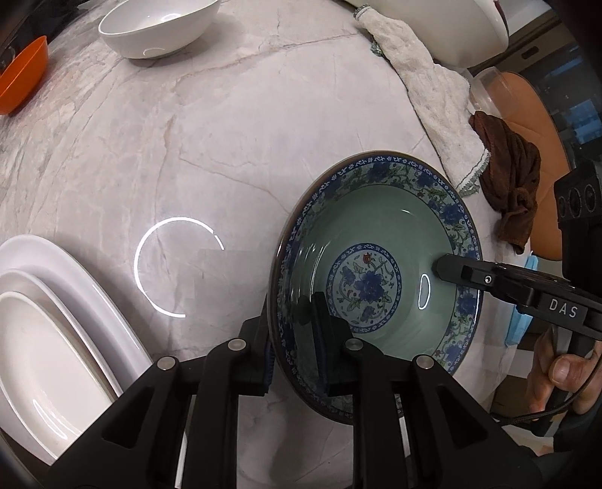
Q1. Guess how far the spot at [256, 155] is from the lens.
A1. 142mm from the camera.

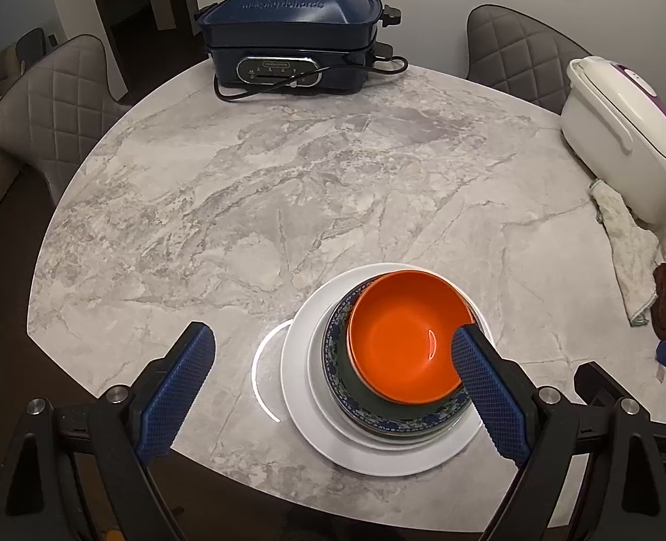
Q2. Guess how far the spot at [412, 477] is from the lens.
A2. 277mm from the camera.

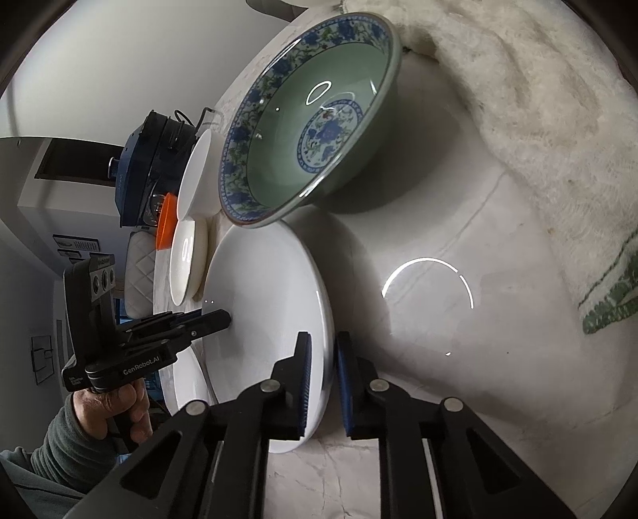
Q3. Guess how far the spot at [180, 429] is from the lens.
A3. 54mm from the camera.

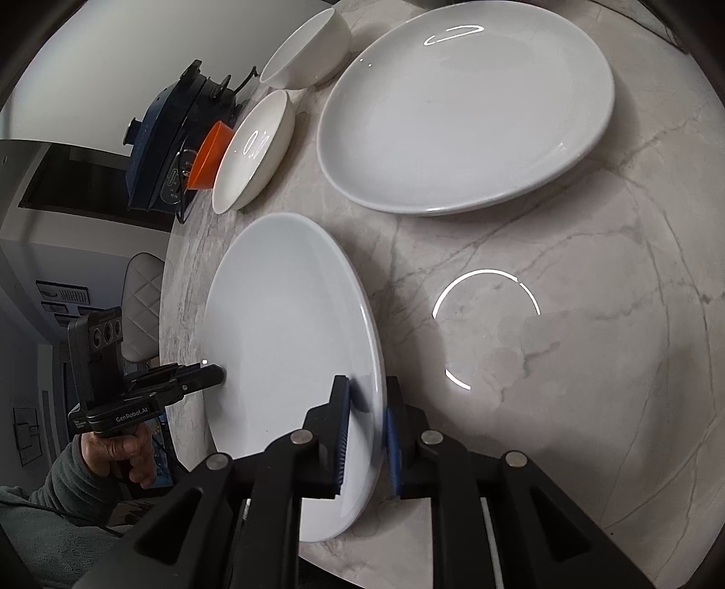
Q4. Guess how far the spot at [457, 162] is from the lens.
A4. 116mm from the camera.

